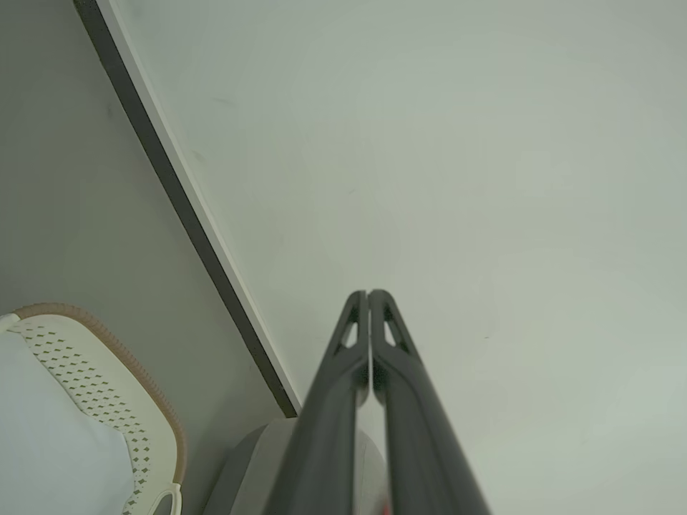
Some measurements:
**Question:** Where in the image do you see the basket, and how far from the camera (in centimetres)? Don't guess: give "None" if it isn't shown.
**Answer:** <104, 387>, 40.8 cm

